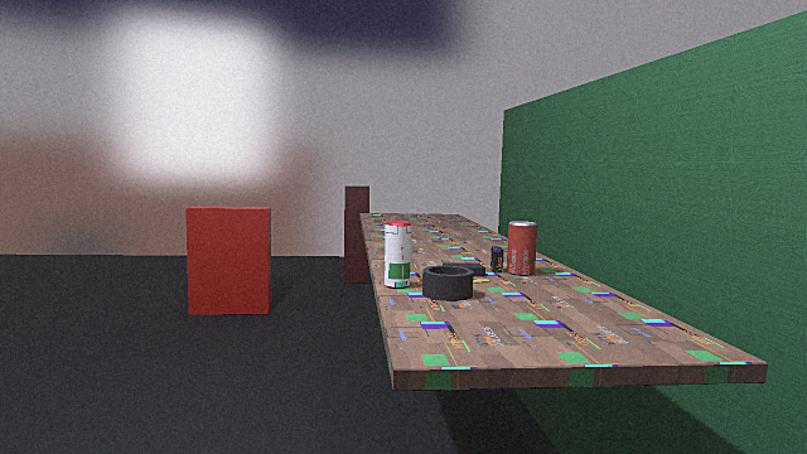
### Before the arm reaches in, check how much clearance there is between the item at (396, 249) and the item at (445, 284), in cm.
3.9 cm

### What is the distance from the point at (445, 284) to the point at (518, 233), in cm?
30.9 cm

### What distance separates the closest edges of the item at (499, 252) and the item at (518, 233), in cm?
1.0 cm

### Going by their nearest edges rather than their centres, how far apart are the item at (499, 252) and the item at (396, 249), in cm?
25.0 cm

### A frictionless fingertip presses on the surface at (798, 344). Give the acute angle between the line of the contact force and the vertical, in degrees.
90 deg

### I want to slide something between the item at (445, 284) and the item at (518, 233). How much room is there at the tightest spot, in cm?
21.0 cm

